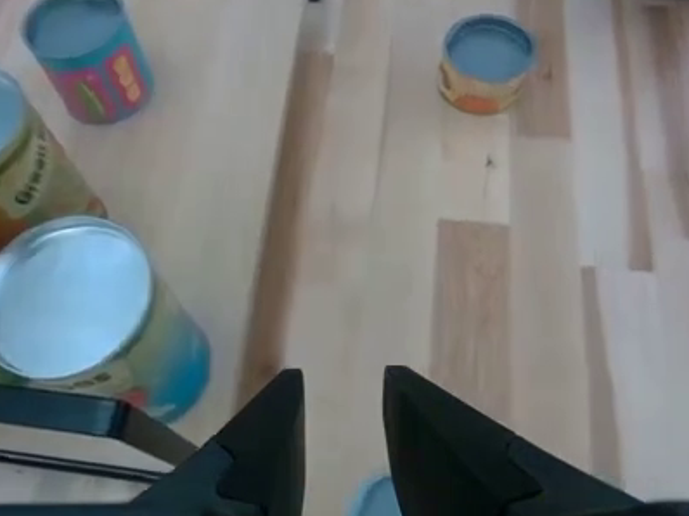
<question>In the real world, how wide is the yellow-patterned can located at (487, 61)?</question>
<answer>~0.058 m.</answer>
<question>Camera distance of the yellow-patterned can located at (487, 61)?</question>
<answer>~0.394 m.</answer>
<question>I want to know how far the yellow-patterned can located at (487, 61) is from the blue-topped can located at (80, 37).</question>
<answer>~0.273 m.</answer>
